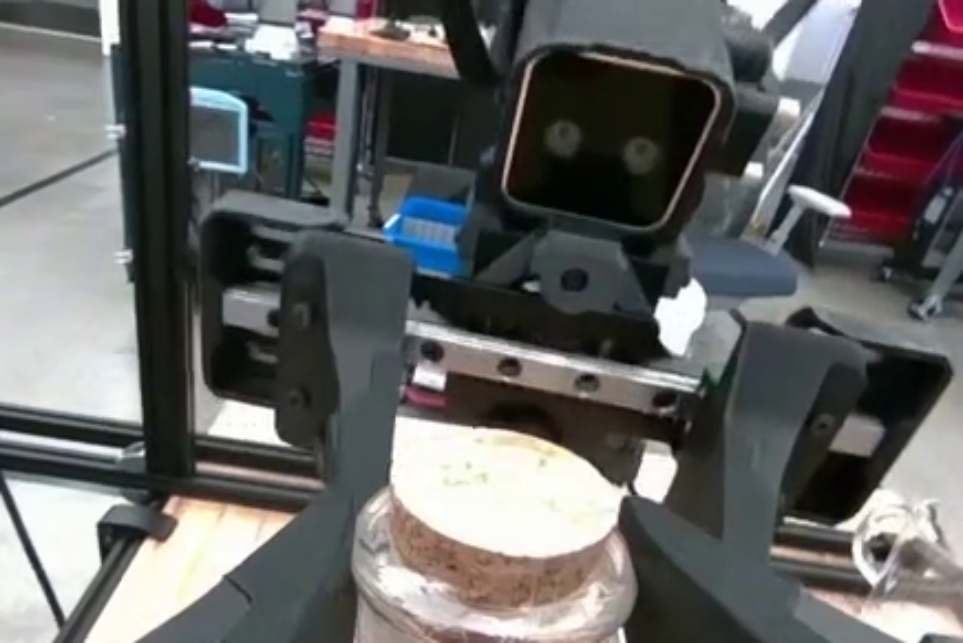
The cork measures 2.7 centimetres across.
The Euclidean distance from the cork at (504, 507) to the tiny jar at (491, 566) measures 0.8 centimetres.
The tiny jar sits 8.1 centimetres from the camera.
